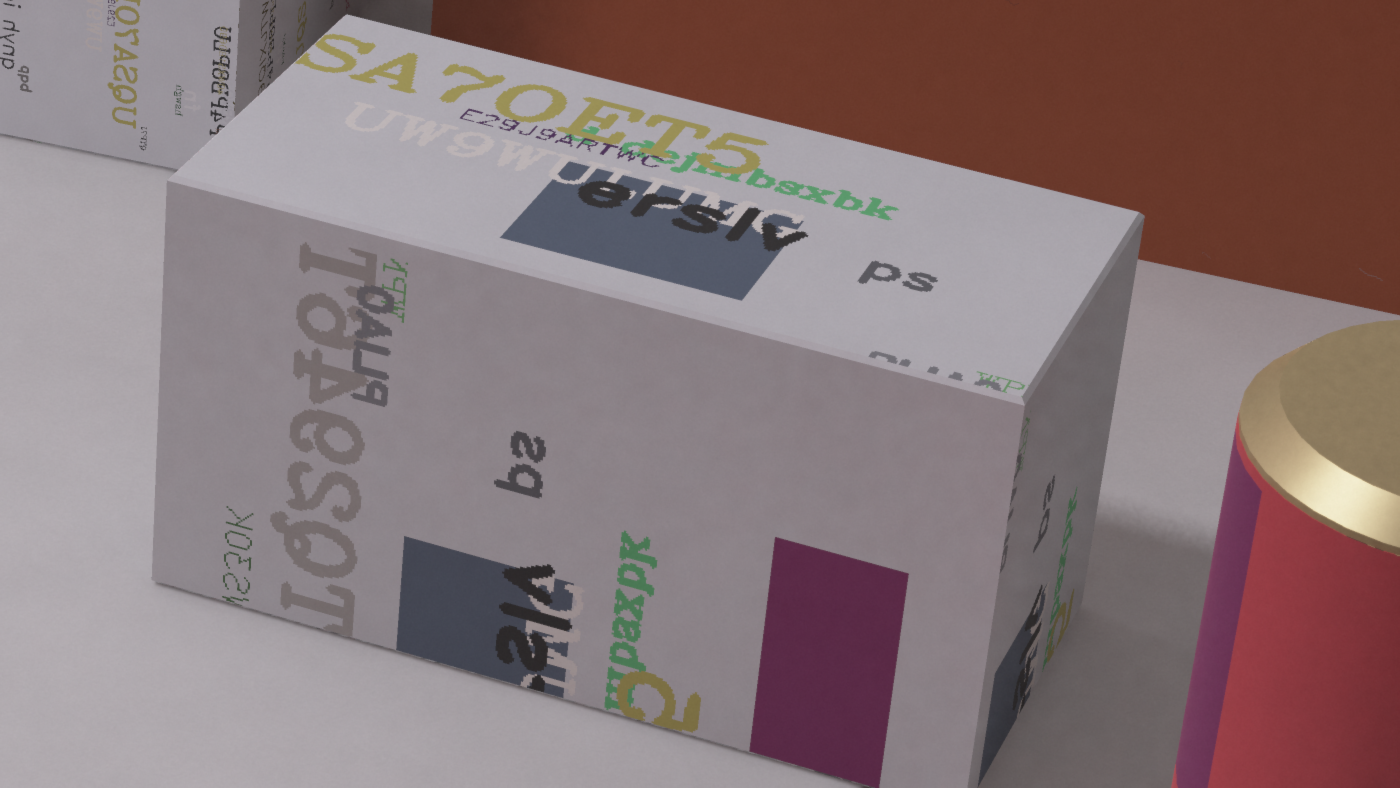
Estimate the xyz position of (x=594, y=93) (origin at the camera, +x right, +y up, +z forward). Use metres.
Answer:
(-0.017, 0.047, 0.713)

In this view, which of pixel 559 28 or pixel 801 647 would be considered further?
pixel 559 28

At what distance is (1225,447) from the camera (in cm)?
78.1

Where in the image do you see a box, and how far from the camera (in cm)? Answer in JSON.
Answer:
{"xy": [638, 401], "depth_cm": 66.5}

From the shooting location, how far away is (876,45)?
832 millimetres

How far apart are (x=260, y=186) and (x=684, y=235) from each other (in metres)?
0.06

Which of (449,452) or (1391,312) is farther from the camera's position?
(1391,312)

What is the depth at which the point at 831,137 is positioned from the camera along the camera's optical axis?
70.8cm

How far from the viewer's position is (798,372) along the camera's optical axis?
2.143ft

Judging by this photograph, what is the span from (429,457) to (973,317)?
0.282 feet

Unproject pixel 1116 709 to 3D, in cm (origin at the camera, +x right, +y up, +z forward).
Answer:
(6.5, -4.9, 70.8)

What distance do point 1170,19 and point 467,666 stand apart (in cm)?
19.9

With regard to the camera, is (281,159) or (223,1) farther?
(223,1)

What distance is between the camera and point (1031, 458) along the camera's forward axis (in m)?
0.66

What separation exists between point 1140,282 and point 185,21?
0.18m

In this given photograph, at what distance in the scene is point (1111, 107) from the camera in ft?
2.71

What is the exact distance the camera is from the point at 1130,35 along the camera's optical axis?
2.679 ft

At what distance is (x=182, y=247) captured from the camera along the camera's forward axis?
68.1 centimetres
